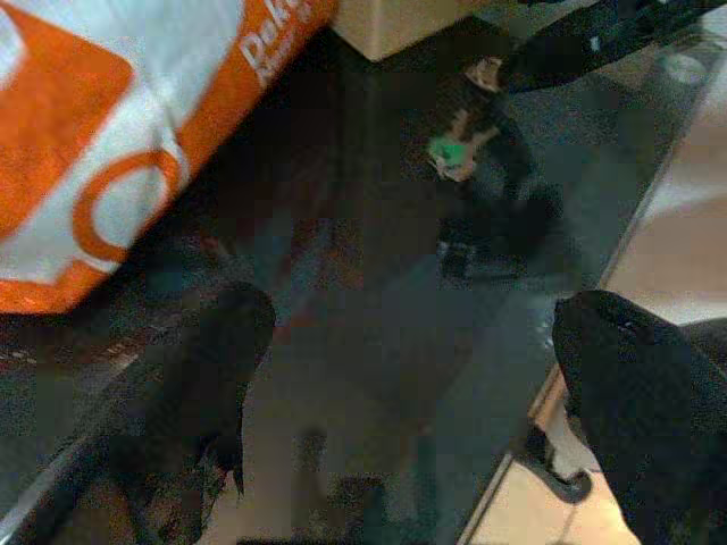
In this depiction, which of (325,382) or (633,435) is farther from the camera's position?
(325,382)

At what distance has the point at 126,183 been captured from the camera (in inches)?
8.22

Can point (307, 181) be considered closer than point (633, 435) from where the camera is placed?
No

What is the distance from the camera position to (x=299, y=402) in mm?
222

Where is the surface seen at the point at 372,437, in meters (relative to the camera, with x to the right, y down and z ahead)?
(0.002, 0.077, 0.216)

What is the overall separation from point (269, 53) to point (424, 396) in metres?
0.20

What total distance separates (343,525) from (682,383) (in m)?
0.17

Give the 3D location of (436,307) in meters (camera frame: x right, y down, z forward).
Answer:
(0.036, 0.018, 0.242)

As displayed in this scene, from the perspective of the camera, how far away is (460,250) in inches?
10.06

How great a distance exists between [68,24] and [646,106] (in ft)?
1.08

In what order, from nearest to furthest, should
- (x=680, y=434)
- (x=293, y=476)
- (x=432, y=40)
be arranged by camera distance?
1. (x=680, y=434)
2. (x=293, y=476)
3. (x=432, y=40)

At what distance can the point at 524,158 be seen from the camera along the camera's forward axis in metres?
0.28

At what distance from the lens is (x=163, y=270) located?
0.812 ft

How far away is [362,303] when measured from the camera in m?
0.24

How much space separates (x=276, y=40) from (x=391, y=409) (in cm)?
20.3

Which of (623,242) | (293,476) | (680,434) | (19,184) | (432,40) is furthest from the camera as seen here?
(432,40)

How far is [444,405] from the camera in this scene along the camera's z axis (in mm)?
222

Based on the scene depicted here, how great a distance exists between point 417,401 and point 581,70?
177 mm

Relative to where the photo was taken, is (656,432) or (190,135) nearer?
(656,432)

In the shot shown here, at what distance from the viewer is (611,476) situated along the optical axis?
0.258 ft

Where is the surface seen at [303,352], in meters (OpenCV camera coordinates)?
(-0.032, 0.040, 0.231)

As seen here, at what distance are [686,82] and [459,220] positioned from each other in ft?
0.69

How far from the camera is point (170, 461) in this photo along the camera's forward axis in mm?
63
